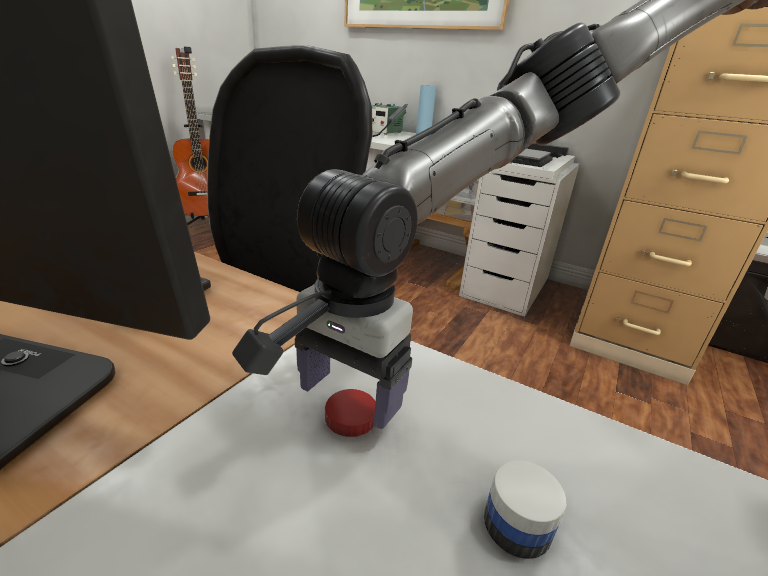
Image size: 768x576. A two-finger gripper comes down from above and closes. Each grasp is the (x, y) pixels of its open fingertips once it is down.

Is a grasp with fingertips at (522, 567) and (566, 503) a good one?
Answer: Yes

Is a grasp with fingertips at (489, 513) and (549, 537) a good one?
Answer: No

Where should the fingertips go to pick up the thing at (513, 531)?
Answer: [[476, 490], [569, 540]]

